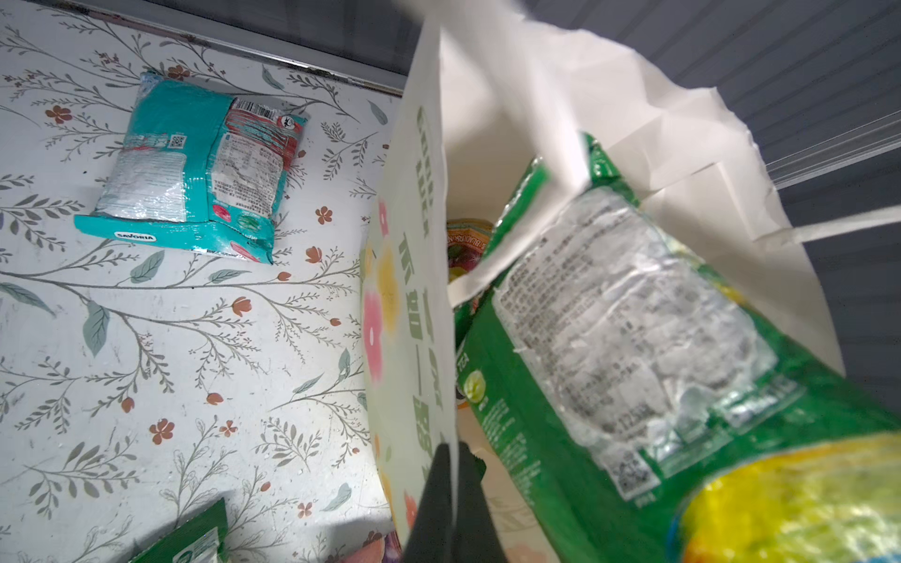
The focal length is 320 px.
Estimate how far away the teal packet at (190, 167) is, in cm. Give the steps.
Real span ≈ 13.2 cm
Endpoints: (172, 247), (209, 90)
Span in pixels = √((209 - 172)² + (247 - 90)²) = 161 px
Distance = focal length · real span / span in pixels = 320 · 13.2 / 161 = 26.2 cm
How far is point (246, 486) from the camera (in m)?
0.264
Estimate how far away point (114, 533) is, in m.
0.233
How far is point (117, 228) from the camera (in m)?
0.239
